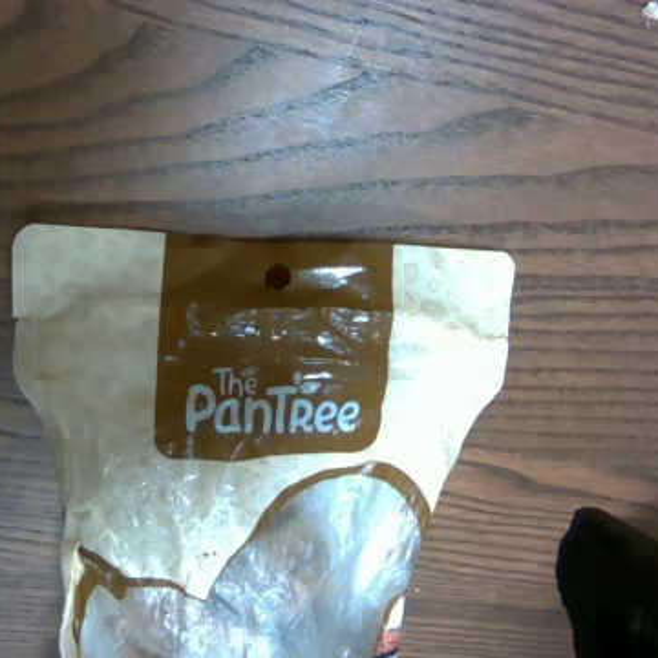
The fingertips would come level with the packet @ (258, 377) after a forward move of 3.1 inches.
